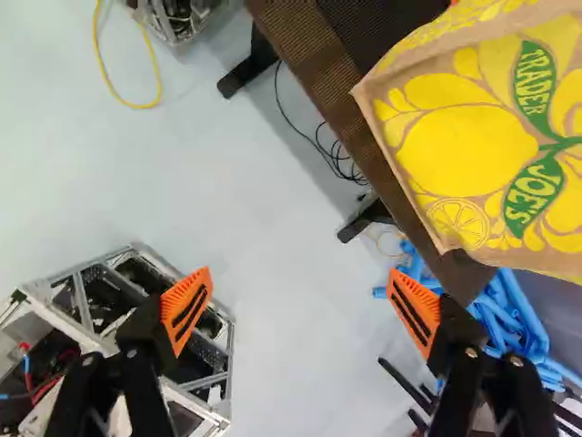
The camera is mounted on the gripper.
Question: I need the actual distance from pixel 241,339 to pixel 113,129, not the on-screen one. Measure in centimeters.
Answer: approx 108.1 cm

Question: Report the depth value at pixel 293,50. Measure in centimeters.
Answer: I'd say 39.7 cm.

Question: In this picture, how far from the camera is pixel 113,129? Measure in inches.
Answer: I'd estimate 33.9 in.

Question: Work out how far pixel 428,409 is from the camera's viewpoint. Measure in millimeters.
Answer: It's 991 mm away.

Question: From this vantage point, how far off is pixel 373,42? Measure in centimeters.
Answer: Depth: 47.3 cm.

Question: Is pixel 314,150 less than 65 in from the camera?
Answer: Yes

